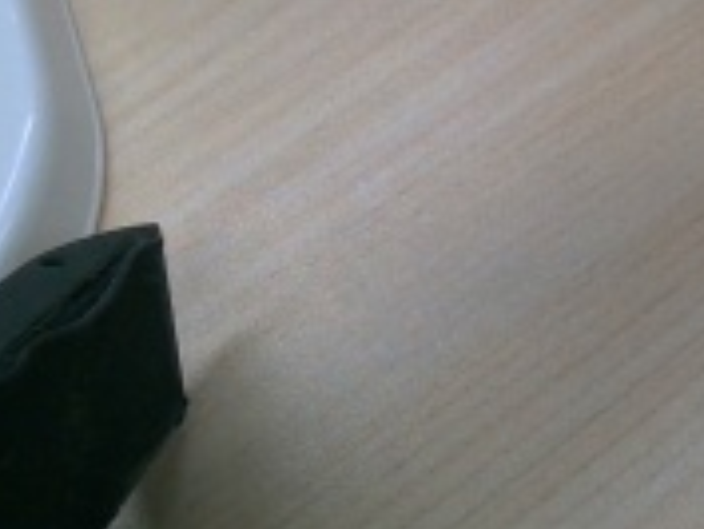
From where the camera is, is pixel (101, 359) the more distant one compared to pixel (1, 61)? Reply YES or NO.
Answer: NO
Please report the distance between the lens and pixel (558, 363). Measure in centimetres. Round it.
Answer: about 10 centimeters
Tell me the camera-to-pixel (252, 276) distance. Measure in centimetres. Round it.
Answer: about 11 centimeters
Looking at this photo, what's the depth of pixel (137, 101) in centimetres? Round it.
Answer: about 13 centimeters
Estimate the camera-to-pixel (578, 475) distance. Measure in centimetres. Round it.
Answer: about 10 centimeters
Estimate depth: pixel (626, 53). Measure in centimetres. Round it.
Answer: about 12 centimeters
